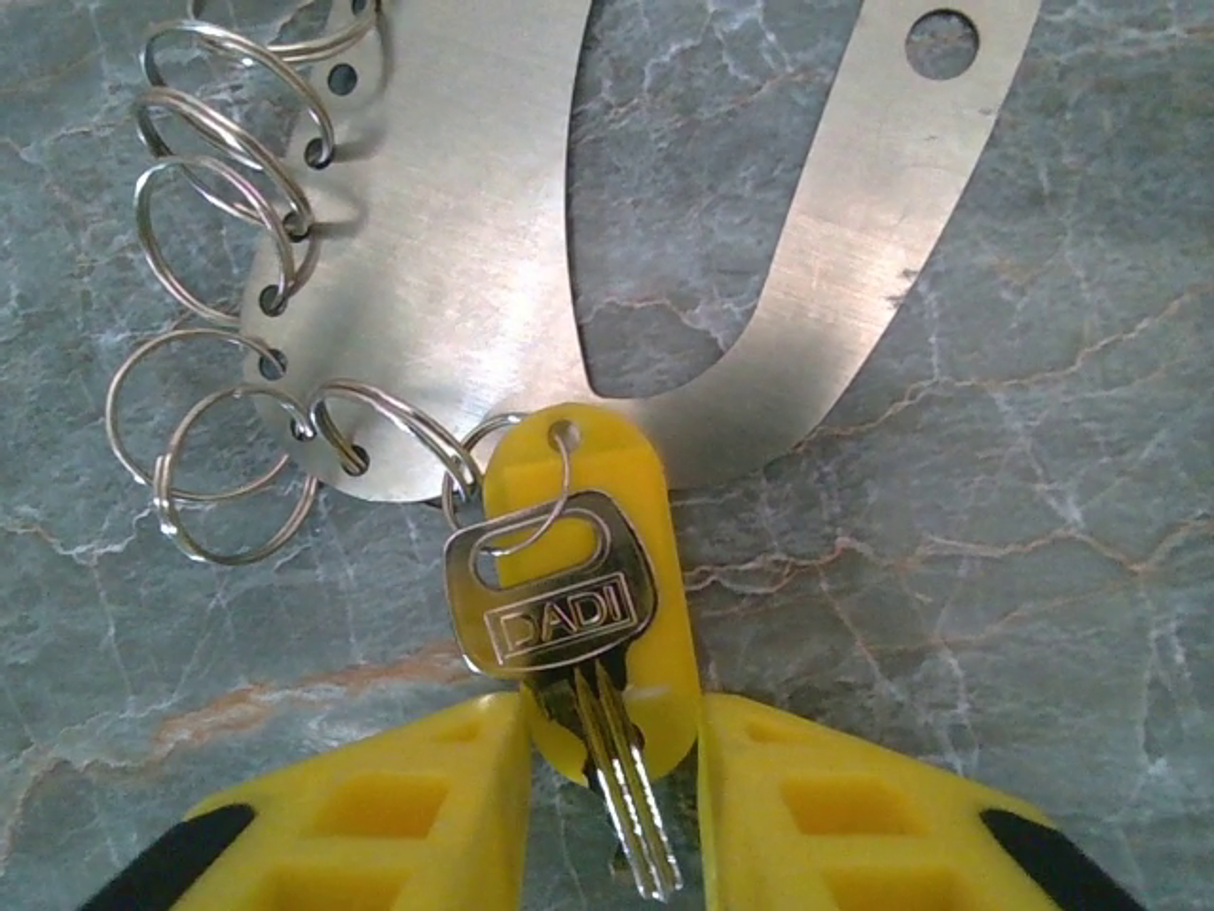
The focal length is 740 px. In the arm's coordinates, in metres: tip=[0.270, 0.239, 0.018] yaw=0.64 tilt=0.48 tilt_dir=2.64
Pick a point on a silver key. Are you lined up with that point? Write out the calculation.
Silver key: at (560, 591)
Spot straight below the gripper: (617, 728)
Gap right in the image ~ -0.005 m
Gap up in the image ~ 0.018 m
Image right, in the arm's axes = (cos(yaw), sin(yaw)) = (cos(0.64), sin(0.64)) = (0.802, 0.597)
Image up, in the arm's axes = (-sin(yaw), cos(yaw)) = (-0.597, 0.802)
Move = gap right * image right + gap up * image up = -0.005 * (0.802, 0.597) + 0.018 * (-0.597, 0.802) = (-0.015, 0.011) m
New position = tip + move = (0.270, 0.239) + (-0.015, 0.011) = (0.255, 0.250) m
Length of the move = sqrt((-0.015)**2 + 0.011**2) = 0.019 m
Lined up (within 0.02 m)? 0.019 < 0.02, so yes
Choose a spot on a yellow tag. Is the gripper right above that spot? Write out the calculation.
Yellow tag: at (636, 515)
Spot straight below the gripper: (617, 728)
Gap right in the image ~ 0.003 m
Gap up in the image ~ 0.028 m
Image right, in the arm's axes = (cos(yaw), sin(yaw)) = (cos(0.64), sin(0.64)) = (0.802, 0.597)
Image up, in the arm's axes = (-sin(yaw), cos(yaw)) = (-0.597, 0.802)
Move = gap right * image right + gap up * image up = 0.003 * (0.802, 0.597) + 0.028 * (-0.597, 0.802) = (-0.014, 0.024) m
New position = tip + move = (0.270, 0.239) + (-0.014, 0.024) = (0.256, 0.263) m
Length of the move = sqrt((-0.014)**2 + 0.024**2) = 0.028 m
Lined up (within 0.02 m)? 0.028 >= 0.02, so no
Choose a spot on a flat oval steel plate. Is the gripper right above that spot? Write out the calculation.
Flat oval steel plate: at (477, 228)
Spot straight below the gripper: (617, 728)
Gap right in the image ~ -0.019 m
Gap up in the image ~ 0.064 m
Image right, in the arm's axes = (cos(yaw), sin(yaw)) = (cos(0.64), sin(0.64)) = (0.802, 0.597)
Image up, in the arm's axes = (-sin(yaw), cos(yaw)) = (-0.597, 0.802)
Move = gap right * image right + gap up * image up = -0.019 * (0.802, 0.597) + 0.064 * (-0.597, 0.802) = (-0.053, 0.040) m
New position = tip + move = (0.270, 0.239) + (-0.053, 0.040) = (0.217, 0.279) m
Length of the move = sqrt((-0.053)**2 + 0.040**2) = 0.066 m
Lined up (within 0.02 m)? 0.066 >= 0.02, so no
